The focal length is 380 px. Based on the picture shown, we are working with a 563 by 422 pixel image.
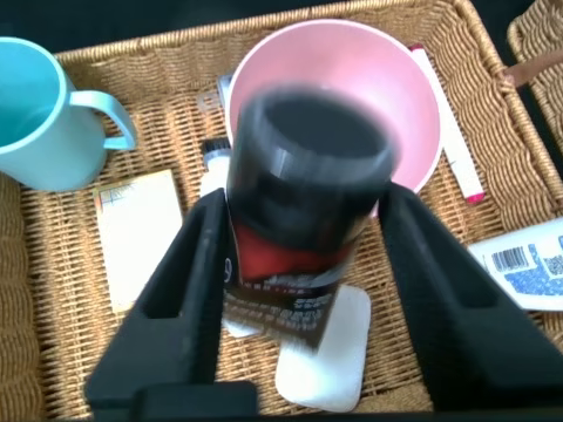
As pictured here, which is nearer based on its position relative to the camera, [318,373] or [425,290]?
[425,290]

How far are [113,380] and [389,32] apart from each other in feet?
1.147

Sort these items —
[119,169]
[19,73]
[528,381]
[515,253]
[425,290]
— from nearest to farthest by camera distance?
[528,381], [425,290], [19,73], [515,253], [119,169]

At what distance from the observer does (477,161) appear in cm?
33.0

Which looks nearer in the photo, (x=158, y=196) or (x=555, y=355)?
(x=555, y=355)

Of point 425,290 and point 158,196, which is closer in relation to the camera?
point 425,290

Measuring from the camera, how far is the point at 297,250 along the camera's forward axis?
112mm

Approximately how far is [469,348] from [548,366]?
0.041 ft

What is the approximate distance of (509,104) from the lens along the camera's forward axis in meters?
0.291

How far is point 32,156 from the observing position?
223 mm

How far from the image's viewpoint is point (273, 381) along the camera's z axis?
278 millimetres

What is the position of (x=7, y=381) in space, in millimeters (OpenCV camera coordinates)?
(-169, 105, 227)

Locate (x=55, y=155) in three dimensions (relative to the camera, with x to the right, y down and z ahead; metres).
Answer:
(-0.144, -0.036, 0.237)

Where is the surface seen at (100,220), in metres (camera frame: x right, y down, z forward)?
(-0.135, 0.007, 0.278)

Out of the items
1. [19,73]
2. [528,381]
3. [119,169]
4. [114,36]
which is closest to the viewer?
[528,381]

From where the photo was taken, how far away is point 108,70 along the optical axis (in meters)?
0.283

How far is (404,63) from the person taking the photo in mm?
275

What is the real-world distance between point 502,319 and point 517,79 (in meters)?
0.276

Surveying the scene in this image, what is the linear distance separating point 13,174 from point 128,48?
0.118m

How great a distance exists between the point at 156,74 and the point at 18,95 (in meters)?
0.099

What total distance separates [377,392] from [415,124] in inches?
7.91

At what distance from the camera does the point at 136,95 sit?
12.38 inches

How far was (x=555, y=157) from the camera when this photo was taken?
0.357 m
